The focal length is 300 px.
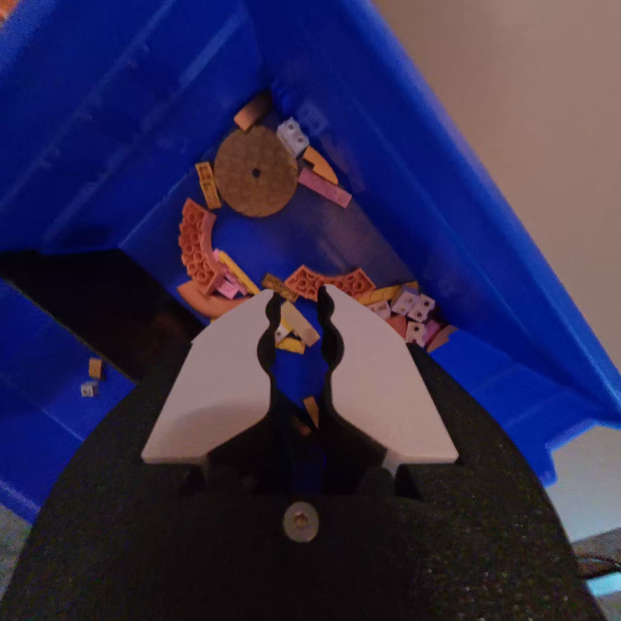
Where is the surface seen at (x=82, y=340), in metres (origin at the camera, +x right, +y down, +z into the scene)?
(-0.095, 0.013, 0.121)

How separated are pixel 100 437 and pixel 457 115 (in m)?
0.22

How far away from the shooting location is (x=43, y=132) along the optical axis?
0.318ft

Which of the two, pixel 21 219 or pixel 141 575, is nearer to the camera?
pixel 141 575

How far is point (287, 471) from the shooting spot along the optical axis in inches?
6.70

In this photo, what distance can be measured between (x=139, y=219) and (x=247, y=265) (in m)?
0.07

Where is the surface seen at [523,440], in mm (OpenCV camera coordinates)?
(87, 53, 123)

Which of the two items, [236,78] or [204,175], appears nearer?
[236,78]

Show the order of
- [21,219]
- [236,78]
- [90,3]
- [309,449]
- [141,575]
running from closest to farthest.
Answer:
[141,575] → [90,3] → [21,219] → [236,78] → [309,449]

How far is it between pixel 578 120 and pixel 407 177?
0.14m

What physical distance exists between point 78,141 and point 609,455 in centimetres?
36.2

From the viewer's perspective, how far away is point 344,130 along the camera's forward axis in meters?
0.12

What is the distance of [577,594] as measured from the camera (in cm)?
4.5

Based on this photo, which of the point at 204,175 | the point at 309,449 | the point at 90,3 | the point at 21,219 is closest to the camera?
the point at 90,3

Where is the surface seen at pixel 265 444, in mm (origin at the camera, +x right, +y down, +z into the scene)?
(-11, 32, 71)

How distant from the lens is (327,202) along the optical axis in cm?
17.9

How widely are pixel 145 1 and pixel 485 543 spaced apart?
0.15 m

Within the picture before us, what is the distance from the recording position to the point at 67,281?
0.14 metres

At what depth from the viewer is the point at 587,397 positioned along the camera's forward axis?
117 mm

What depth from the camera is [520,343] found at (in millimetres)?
134

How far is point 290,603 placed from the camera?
40 mm

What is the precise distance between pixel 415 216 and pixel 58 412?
26.9 cm

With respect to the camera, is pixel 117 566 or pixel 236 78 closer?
pixel 117 566
